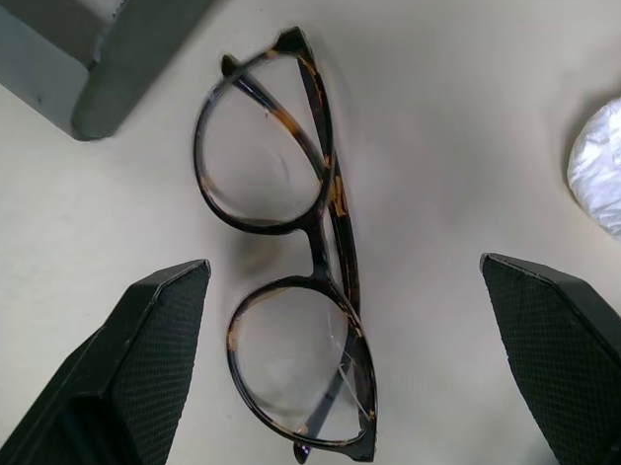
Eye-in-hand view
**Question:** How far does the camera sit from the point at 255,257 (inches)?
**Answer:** 5.2 inches

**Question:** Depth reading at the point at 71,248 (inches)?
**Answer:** 5.0 inches

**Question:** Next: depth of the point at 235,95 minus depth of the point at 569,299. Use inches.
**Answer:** 2.4 inches

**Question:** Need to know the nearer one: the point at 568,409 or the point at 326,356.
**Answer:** The point at 568,409

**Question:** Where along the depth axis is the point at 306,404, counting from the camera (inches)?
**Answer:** 5.2 inches

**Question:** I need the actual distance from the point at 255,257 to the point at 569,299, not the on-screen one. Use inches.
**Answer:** 3.5 inches

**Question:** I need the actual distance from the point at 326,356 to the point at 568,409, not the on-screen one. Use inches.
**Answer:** 3.1 inches

